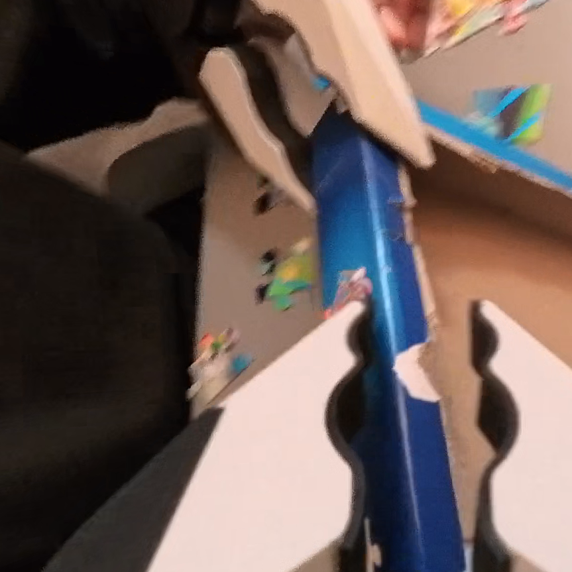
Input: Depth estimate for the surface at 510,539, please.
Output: Approx. 6.2 centimetres
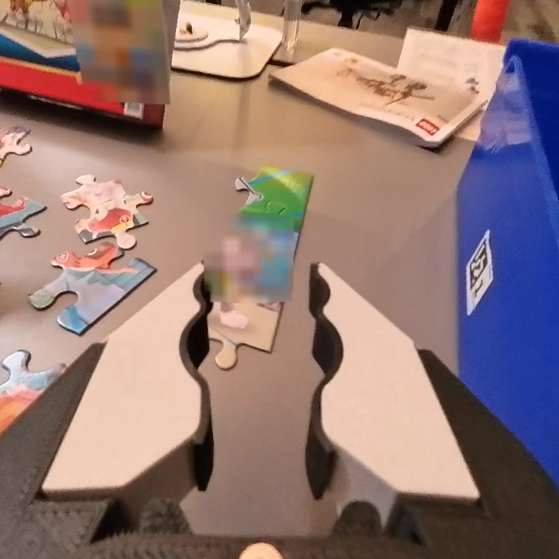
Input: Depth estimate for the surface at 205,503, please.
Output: Approx. 15.5 centimetres
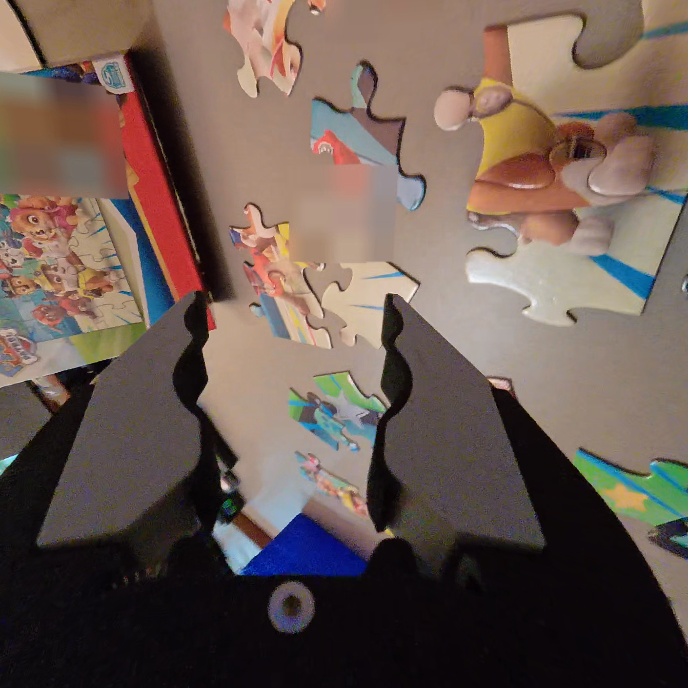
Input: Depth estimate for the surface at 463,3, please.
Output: Approx. 12.1 centimetres
